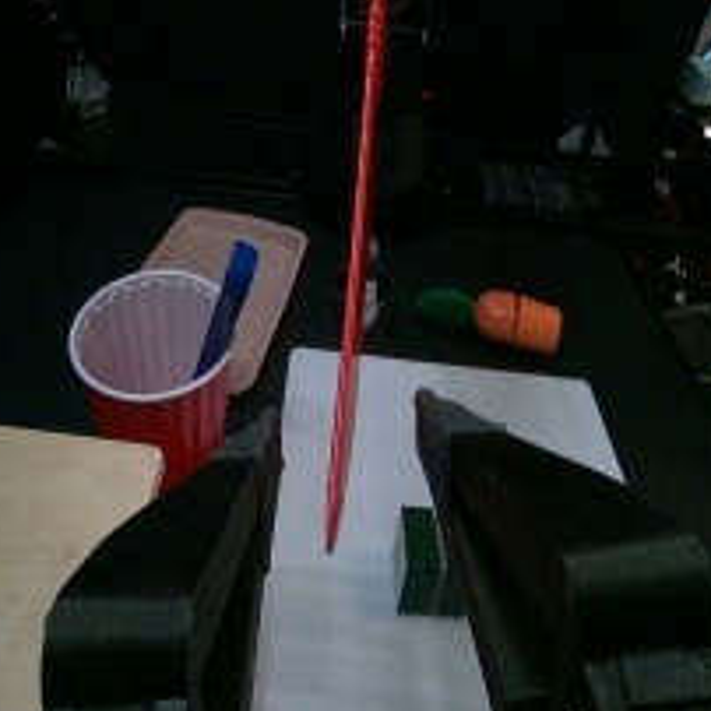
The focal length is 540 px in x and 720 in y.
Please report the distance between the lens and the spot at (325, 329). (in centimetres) about 51.1 cm
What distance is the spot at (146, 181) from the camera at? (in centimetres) about 65.3 cm
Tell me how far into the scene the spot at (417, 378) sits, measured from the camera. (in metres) about 0.474 m
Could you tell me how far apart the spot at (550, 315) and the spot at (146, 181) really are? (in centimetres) about 48.0 cm
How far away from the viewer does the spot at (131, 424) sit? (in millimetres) about 304 mm
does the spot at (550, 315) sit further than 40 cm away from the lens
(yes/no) yes
